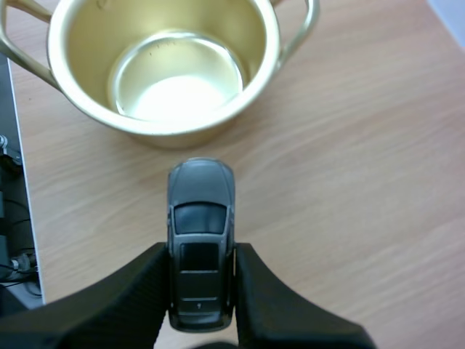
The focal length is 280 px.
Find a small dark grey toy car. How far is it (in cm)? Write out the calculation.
Pixel: (199, 240)
Endpoints: (201, 158), (201, 331)
Size in pixels = 331 − 158 = 173 px
Actual size ≈ 6.7 cm
Depth = focal length × actual size / size in pixels = 280 × 6.7 / 173 = 10.8 cm
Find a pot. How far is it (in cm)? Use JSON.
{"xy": [168, 62], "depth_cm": 26.9}
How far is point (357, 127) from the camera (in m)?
0.264
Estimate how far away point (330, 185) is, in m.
0.246
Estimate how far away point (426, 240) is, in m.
0.236
